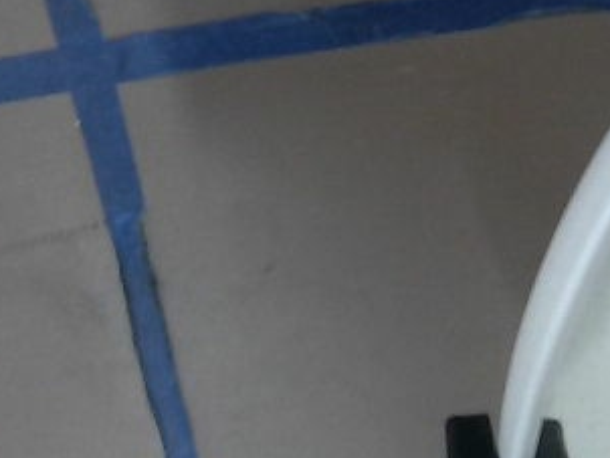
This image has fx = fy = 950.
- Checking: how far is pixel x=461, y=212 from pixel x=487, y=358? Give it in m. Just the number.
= 0.046
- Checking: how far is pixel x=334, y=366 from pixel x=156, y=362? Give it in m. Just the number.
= 0.046
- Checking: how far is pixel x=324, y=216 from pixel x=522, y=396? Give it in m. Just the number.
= 0.115
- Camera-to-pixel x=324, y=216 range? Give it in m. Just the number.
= 0.239
